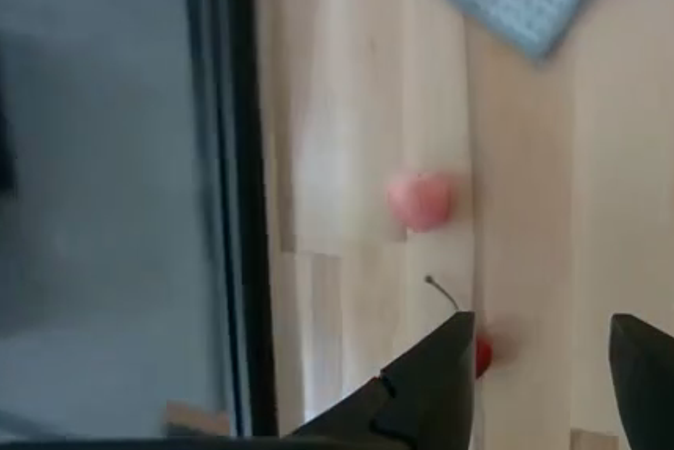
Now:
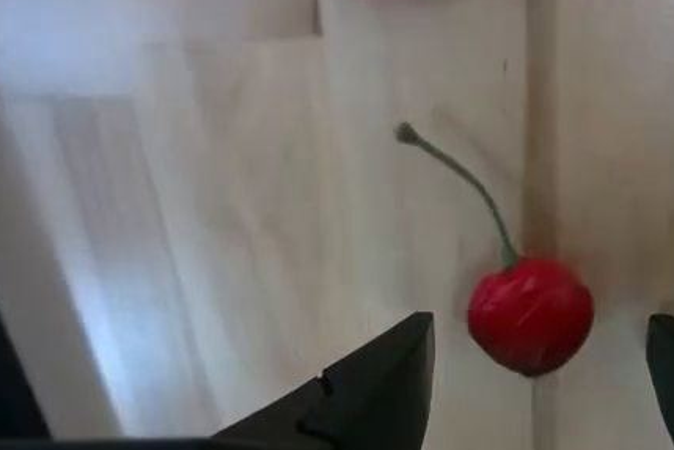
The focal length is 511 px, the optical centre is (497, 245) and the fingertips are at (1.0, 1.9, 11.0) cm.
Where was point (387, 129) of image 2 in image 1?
[423, 279]
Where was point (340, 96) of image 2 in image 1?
[409, 265]
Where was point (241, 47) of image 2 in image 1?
[378, 245]
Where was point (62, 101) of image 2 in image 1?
[315, 254]
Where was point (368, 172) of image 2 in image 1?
[415, 296]
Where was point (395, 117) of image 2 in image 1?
[426, 273]
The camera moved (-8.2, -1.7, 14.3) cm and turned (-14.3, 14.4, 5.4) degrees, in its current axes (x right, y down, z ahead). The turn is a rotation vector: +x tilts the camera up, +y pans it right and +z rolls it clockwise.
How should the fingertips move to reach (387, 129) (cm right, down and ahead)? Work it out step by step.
Match in image 1: (423, 279)
Lens distortion: small
Corrected for the turn = (423, 279) rotated by (14.3, -14.4, -5.4) degrees = (279, 162)
Disparity in x = 279 − 387 = -108 px
Pixels from centre = 279 − 497 = -218 px
Depth = (focal length × move right − pixels from centre × move ahead) ÷ disparity = (511 × (-8.2) − (-218) × 14.3) ÷ (-108) = (-4190.2 − (-3117.4)) ÷ (-108) = -1072.8 ÷ (-108) = 9.9 cm
Right of the camera = (x − centre x) × depth ÷ focal length = (387 − 497) × 9.9 ÷ 511 = -2.1 cm
Down from the camera = (y − centre y) × depth ÷ focal length = (129 − 245) × 9.9 ÷ 511 = -2.2 cm
Offset = (right, down, depth) − fingertips = (-2.1, -2.2, 9.9) − (1.0, 1.9, 11.0) = (-3.1, -4.1, -1.1) cm
Between the fingers? no
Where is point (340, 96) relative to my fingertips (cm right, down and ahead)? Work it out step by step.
Match in image 1: (409, 265)
Lens distortion: small
Corrected for the turn = (409, 265) rotated by (14.3, -14.4, -5.4) degrees = (260, 147)
Disparity in x = 260 − 340 = -80 px
Pixels from centre = 260 − 497 = -237 px
Depth = (focal length × move right − pixels from centre × move ahead) ÷ disparity = (511 × (-8.2) − (-237) × 14.3) ÷ (-80) = (-4190.2 − (-3389.1)) ÷ (-80) = -801.1 ÷ (-80) = 10.0 cm
Right of the camera = (x − centre x) × depth ÷ focal length = (340 − 497) × 10.0 ÷ 511 = -3.1 cm
Down from the camera = (y − centre y) × depth ÷ focal length = (96 − 245) × 10.0 ÷ 511 = -2.9 cm
Offset = (right, down, depth) − fingertips = (-3.1, -2.9, 10.0) − (1.0, 1.9, 11.0) = (-4.1, -4.8, -1.0) cm
Between the fingers? no
